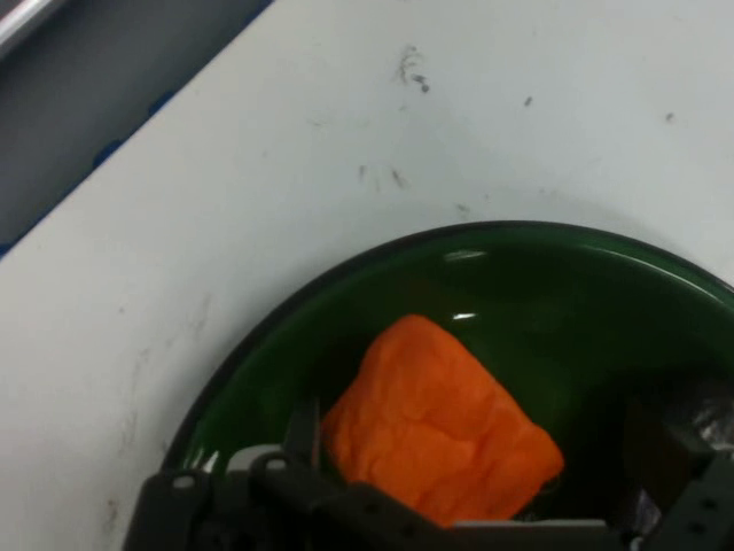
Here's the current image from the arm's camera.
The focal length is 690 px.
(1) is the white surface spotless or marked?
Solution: marked with dark smudges
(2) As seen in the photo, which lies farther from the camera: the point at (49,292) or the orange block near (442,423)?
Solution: The point at (49,292)
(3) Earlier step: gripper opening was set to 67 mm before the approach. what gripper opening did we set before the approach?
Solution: It was set to 67 mm.
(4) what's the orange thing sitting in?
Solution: the green dish
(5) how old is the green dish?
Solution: can't tell from the photo
